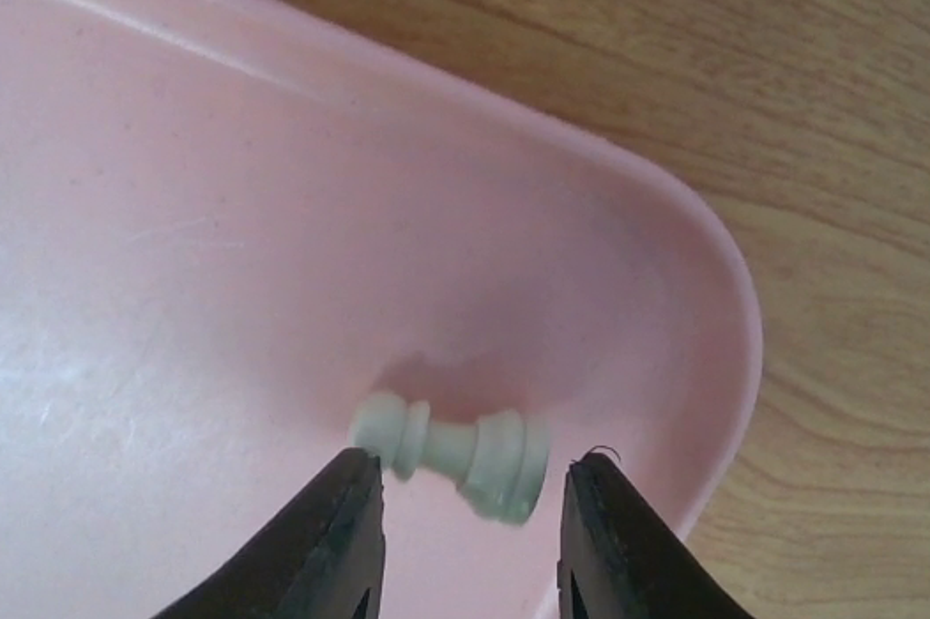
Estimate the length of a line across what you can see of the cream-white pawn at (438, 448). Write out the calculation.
Actual size ≈ 2.9 cm
Edge pixels: (351, 427), (545, 475)
Size in pixels = √((545 - 351)² + (475 - 427)²) = 200 px
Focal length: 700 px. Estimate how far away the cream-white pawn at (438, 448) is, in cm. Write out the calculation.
Distance = focal length × actual size / size in pixels = 700 × 2.9 / 200 = 10.2 cm
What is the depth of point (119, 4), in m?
0.082
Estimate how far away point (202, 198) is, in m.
0.092
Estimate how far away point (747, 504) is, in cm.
12.4
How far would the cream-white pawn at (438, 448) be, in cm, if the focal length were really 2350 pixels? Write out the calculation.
Distance = focal length × actual size / size in pixels = 2350 × 2.9 / 200 = 34.1 cm
